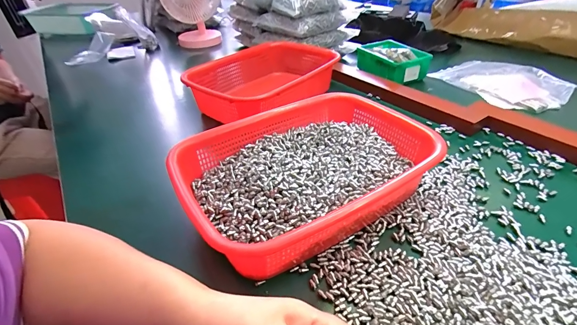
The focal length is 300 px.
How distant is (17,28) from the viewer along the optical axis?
1.287m

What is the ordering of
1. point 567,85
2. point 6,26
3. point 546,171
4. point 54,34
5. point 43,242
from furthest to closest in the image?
point 6,26 → point 54,34 → point 567,85 → point 546,171 → point 43,242

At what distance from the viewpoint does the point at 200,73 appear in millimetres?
580

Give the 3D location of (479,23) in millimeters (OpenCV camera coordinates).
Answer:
(531, -388, 837)

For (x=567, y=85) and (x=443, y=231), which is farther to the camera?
(x=567, y=85)

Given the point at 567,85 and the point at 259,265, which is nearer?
the point at 259,265

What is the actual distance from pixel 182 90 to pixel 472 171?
103.3 cm

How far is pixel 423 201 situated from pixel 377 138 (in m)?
0.103

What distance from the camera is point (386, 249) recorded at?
30.9 cm

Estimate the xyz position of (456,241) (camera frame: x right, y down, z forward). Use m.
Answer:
(0.173, 0.082, 0.310)

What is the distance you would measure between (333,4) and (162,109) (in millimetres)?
797

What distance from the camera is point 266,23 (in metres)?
0.773

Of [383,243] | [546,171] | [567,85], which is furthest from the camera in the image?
[567,85]

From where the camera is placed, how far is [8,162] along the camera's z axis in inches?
32.72

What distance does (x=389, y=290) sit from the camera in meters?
0.274

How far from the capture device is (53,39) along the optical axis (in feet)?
3.604

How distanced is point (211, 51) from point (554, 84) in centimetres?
86.1

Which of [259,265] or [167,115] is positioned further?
[167,115]

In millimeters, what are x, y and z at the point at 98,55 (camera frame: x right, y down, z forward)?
(-543, -306, 860)

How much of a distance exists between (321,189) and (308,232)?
0.091 m

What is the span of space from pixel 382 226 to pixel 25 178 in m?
1.043

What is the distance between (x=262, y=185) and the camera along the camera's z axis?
333 mm

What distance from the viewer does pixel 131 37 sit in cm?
95.7
